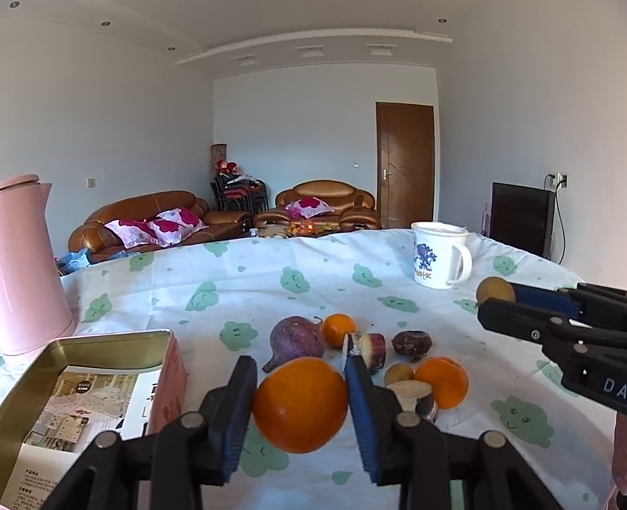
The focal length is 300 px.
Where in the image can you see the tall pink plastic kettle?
(15,268)

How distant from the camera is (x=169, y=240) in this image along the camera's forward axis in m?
2.419

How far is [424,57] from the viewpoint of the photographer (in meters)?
3.352

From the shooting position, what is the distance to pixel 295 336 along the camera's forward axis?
24.4 centimetres

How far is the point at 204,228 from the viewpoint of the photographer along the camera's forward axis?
3.072m

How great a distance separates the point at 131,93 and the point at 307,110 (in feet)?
8.325

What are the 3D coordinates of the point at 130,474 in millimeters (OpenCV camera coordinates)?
(-50, 58, 52)

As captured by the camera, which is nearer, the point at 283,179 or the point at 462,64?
the point at 462,64

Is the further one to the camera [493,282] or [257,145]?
[257,145]

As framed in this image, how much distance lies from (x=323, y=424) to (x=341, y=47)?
14.350 ft

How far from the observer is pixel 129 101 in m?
2.558

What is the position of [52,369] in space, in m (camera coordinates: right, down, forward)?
(-0.263, 0.105, 0.192)

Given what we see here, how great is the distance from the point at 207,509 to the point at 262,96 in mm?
4934

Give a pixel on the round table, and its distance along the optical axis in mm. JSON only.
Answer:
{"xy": [299, 268], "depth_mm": 488}

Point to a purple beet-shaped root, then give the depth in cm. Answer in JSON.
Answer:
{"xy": [297, 343], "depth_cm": 24.1}

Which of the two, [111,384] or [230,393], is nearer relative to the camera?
[230,393]

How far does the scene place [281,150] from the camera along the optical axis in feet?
14.268

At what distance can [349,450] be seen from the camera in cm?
16.7

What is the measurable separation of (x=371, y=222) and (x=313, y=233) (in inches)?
55.25

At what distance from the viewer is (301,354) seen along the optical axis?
0.239 meters

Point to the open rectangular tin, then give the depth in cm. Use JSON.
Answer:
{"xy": [68, 384], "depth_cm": 19.7}

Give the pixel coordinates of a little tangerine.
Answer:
(339, 330)

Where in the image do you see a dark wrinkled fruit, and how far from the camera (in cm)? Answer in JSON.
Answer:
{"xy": [413, 344], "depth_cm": 26.2}
